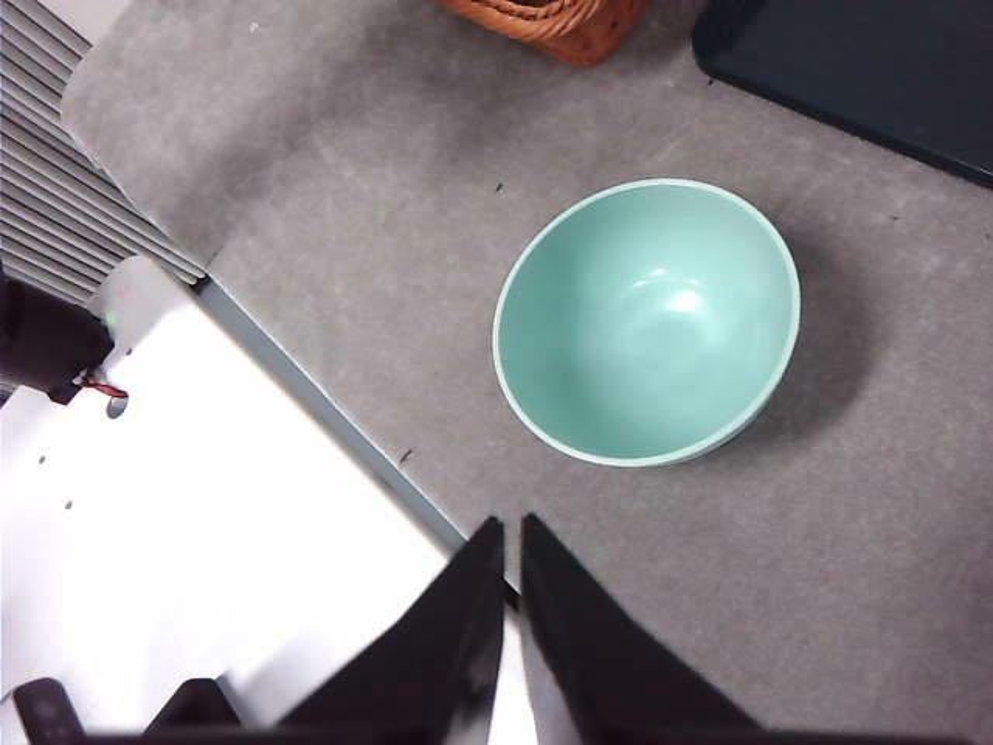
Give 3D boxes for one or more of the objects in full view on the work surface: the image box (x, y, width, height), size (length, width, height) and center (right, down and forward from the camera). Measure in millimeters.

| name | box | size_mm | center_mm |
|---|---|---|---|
| mint green bowl | [493, 178, 308, 289] | [120, 115, 49] | [65, -17, 298] |

